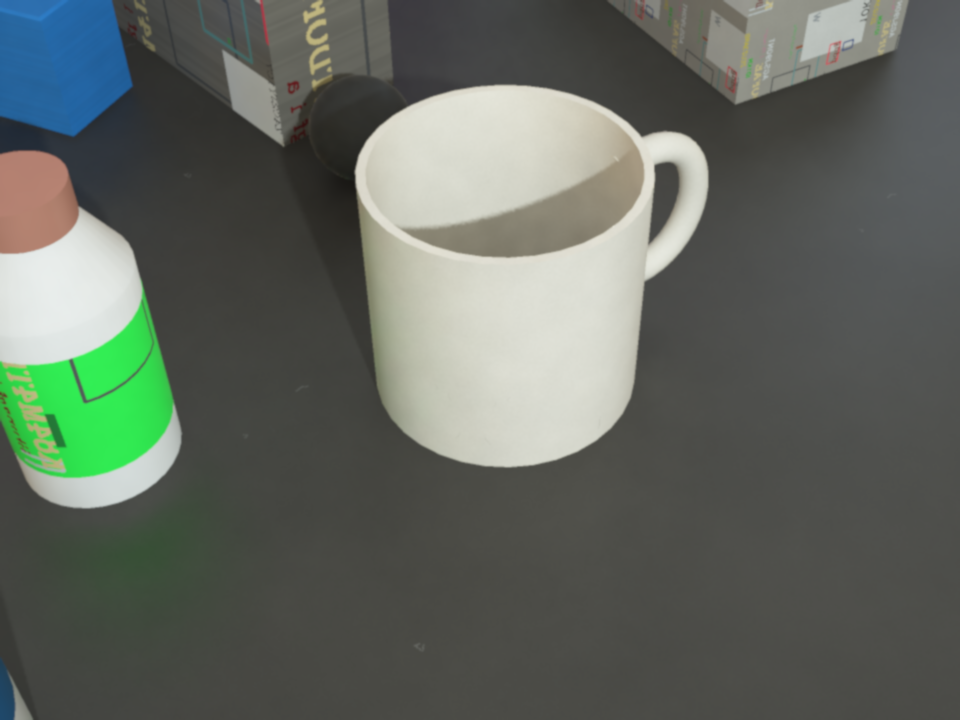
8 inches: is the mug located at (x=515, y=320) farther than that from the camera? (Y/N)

Y

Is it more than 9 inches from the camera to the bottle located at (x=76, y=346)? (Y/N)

Y

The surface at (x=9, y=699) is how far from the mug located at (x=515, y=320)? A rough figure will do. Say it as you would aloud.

seven inches

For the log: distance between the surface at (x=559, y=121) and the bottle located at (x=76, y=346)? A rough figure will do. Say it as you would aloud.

seven inches

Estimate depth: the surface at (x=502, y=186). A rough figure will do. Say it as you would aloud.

seventeen inches

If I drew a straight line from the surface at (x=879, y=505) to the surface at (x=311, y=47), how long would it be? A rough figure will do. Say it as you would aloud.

eleven inches

